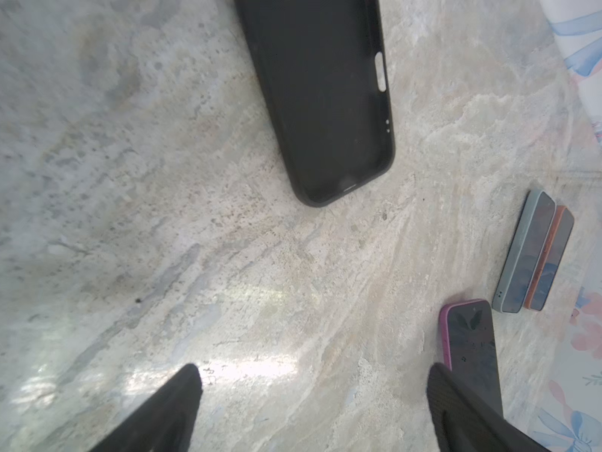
Input: After flipping this image so left swaps with right, is the pink phone case at (446,308) on the left or right?
Output: left
Input: Which side of centre would the pink phone case at (446,308) appear on in a copy of this photo wrongly mirrored left-to-right twice, right or left?
Output: right
